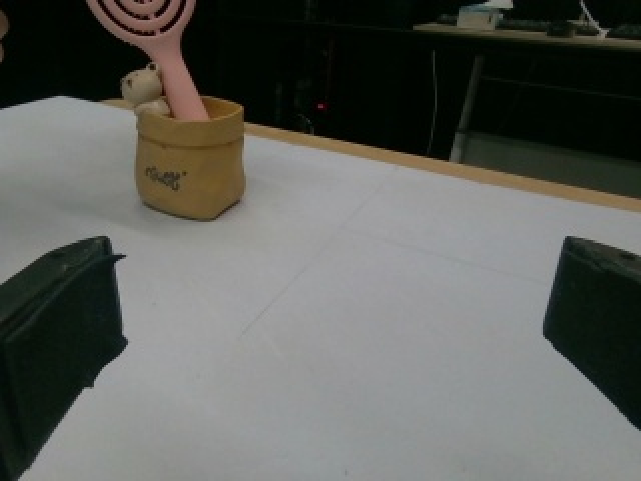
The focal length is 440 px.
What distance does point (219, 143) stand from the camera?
301mm

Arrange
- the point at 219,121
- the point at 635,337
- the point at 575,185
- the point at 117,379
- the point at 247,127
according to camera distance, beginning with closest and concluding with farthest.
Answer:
the point at 635,337, the point at 117,379, the point at 219,121, the point at 247,127, the point at 575,185

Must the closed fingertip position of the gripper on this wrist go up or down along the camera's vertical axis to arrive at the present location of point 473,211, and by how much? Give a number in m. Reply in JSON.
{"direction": "up", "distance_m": 0.030}

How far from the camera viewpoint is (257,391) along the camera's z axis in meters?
0.19

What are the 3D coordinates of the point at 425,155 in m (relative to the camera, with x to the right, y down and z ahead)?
(0.421, -0.344, 1.784)

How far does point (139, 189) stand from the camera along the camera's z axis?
1.076 feet

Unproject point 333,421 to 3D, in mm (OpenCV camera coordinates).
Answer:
(5, 76, 183)

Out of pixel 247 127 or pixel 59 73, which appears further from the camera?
pixel 59 73

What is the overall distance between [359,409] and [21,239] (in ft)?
0.83

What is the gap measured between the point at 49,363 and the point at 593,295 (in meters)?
0.09

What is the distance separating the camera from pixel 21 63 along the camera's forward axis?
1098 millimetres

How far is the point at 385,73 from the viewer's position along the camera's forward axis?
1.74 metres

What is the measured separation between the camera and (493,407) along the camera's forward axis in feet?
0.64

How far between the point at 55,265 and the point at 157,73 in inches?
10.32

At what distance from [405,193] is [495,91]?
138.6 cm

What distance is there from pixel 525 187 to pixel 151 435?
0.42m

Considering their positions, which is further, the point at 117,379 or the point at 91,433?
the point at 117,379

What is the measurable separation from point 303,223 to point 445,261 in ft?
0.35

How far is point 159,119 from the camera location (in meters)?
0.29

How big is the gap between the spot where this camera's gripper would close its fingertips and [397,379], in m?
0.11

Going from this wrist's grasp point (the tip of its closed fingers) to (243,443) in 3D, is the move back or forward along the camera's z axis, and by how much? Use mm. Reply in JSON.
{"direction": "forward", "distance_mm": 57}

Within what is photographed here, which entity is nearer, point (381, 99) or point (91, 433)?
point (91, 433)

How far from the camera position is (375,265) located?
0.29 meters

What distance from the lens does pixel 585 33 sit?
1.21 m

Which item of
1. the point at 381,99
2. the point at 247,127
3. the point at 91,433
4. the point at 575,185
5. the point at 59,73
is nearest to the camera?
the point at 91,433

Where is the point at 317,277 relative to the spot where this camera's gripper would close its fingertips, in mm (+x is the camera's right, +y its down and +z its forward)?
(-5, 16, 158)

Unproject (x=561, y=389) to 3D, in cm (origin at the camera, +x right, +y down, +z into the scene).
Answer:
(11.2, 6.9, 20.7)
